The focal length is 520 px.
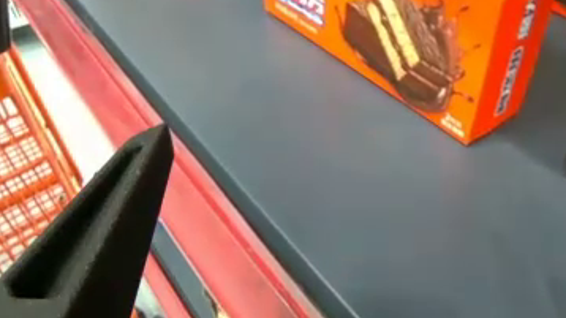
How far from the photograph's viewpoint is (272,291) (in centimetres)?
20.4

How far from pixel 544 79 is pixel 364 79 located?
3.76 inches

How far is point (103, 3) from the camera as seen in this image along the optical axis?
359 millimetres

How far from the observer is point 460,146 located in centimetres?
23.3

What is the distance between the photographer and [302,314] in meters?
0.189

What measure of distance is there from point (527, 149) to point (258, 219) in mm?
126

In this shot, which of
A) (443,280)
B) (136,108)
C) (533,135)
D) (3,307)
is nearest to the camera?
(3,307)

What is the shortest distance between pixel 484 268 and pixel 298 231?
0.074 meters

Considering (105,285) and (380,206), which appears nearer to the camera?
(105,285)

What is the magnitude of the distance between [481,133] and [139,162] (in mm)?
173

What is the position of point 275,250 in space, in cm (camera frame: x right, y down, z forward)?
(-0.2, 3.8, 21.5)

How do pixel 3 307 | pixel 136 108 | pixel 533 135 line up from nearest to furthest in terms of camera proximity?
1. pixel 3 307
2. pixel 533 135
3. pixel 136 108

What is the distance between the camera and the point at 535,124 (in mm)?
239

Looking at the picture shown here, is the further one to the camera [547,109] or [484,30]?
[547,109]

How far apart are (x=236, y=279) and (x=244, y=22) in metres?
0.166

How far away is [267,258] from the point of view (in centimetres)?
20.6

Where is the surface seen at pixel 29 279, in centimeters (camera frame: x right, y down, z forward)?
(-3.9, 1.9, 8.5)

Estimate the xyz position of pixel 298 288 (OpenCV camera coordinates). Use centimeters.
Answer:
(0.6, 4.9, 19.5)

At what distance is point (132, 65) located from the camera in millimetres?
308

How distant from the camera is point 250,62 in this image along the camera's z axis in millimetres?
294

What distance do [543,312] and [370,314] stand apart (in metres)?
0.061

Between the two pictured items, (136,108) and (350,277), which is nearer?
(350,277)

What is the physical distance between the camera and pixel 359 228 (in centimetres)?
20.9
